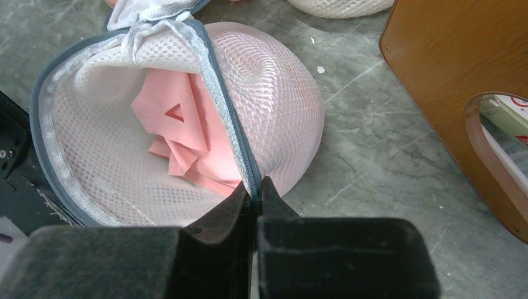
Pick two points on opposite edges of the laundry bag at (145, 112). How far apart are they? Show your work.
Physical size ≈ 19.8 cm
Opposite edges: (30, 113), (323, 111)
Size in the image = √((323 − 30)² + (113 − 111)²) = 293 px
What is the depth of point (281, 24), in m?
0.265
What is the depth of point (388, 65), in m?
0.239
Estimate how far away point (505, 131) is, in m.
0.196
